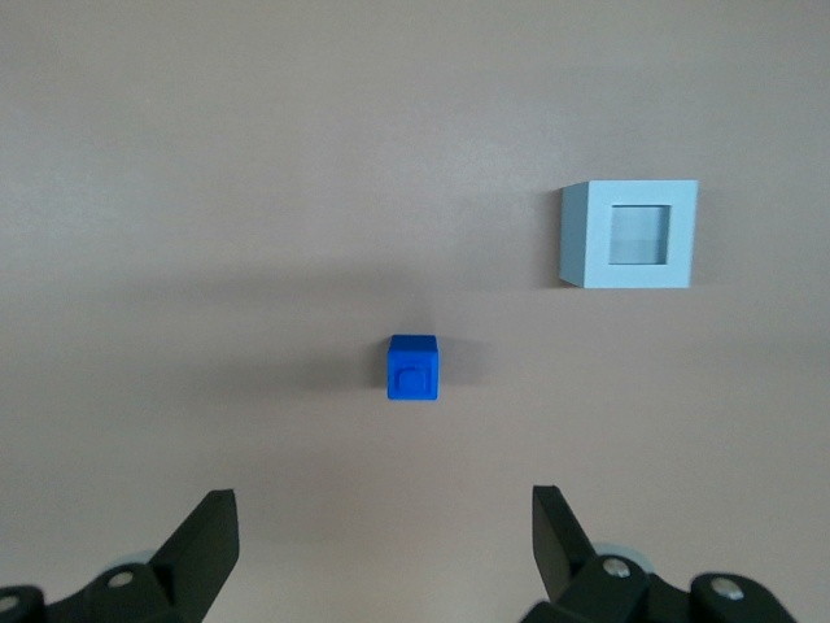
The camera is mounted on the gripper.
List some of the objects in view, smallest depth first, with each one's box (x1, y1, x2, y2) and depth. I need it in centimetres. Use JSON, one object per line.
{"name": "blue cube", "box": [560, 180, 698, 288], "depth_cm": 42.4}
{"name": "blue cube", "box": [388, 335, 440, 401], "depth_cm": 44.2}

